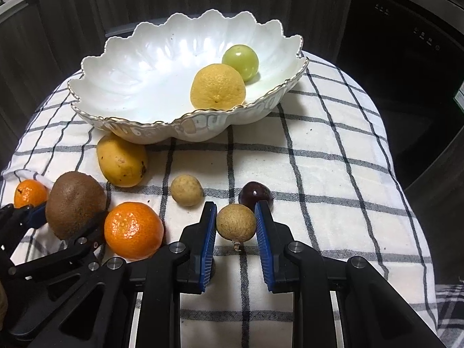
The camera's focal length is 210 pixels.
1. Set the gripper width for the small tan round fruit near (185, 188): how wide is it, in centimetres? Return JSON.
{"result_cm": 2.6}
